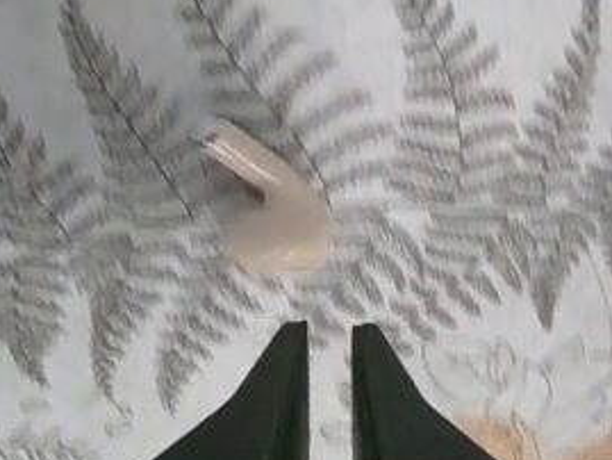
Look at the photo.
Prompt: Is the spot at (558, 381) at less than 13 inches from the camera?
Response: Yes.

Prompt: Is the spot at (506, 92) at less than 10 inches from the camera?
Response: Yes.

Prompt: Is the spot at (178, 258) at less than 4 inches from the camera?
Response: No.

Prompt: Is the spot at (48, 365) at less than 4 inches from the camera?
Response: No.

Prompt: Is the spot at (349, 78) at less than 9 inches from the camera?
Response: Yes.

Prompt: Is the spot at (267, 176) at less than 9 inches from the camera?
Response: Yes.

